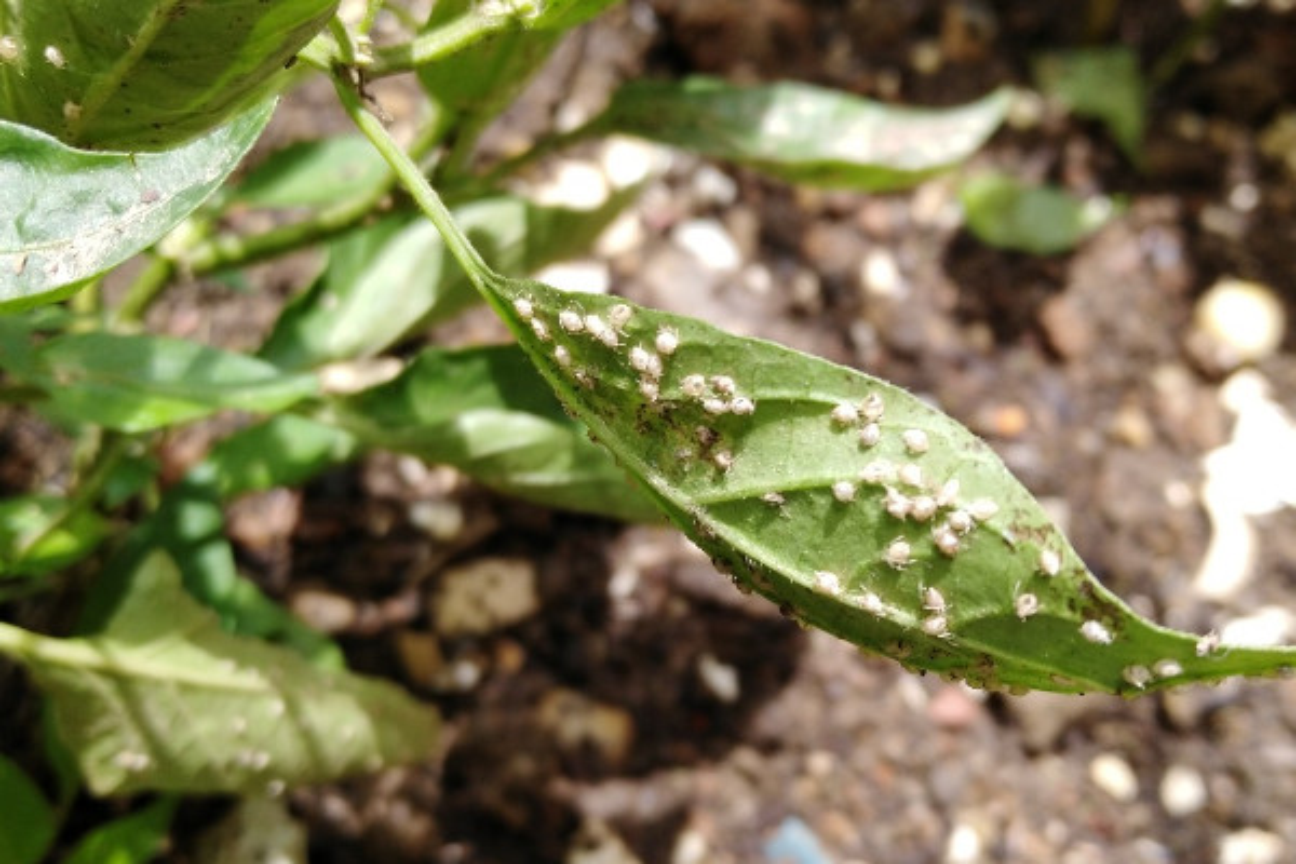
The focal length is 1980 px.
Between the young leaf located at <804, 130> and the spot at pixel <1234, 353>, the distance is 3 inches.
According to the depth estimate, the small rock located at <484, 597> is 10 inches from the camera.
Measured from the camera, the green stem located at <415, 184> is 7 inches away.
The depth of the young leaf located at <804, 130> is 9 inches.
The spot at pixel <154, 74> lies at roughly 7 inches from the camera.
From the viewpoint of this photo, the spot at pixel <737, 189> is 11 inches away.
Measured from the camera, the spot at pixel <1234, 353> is 11 inches away.
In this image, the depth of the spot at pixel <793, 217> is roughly 11 inches.
